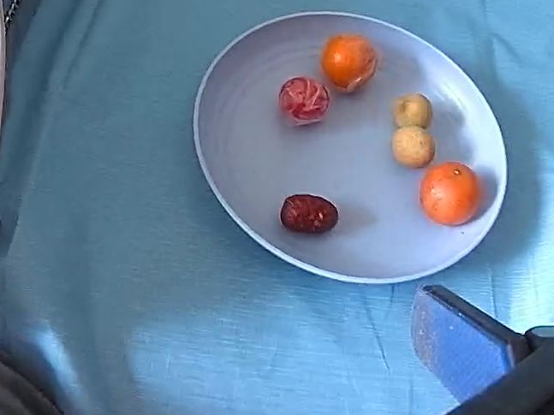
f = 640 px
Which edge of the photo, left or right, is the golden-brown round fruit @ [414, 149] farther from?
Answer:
left
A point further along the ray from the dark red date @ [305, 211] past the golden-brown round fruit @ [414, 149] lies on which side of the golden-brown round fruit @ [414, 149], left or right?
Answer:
right
